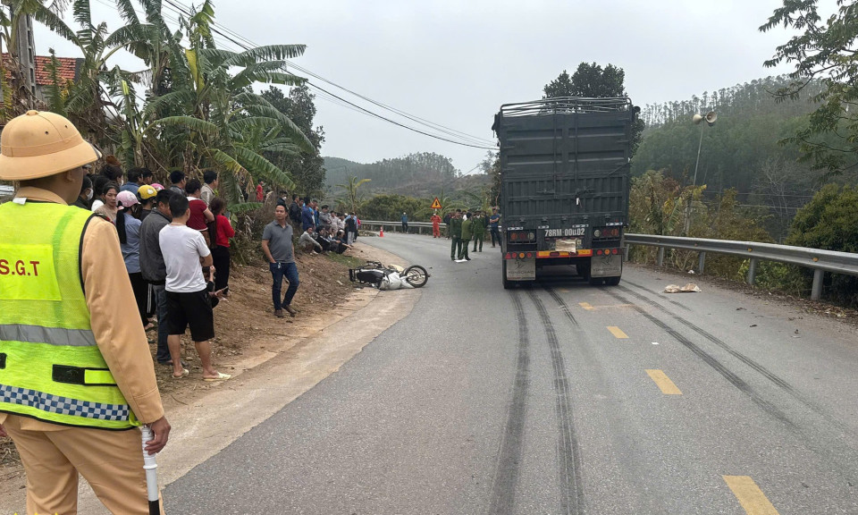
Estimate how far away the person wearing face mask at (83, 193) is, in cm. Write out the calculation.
Edge pixels: (88, 176), (77, 206)
True size ~ 33.8 cm
Size in the image = sqrt((88 - 77)**2 + (206 - 176)**2) = 32 px
Focal length ~ 610 px
Depth = focal length * true size / size in the image = 610 * 33.8 / 32 = 644.3 cm
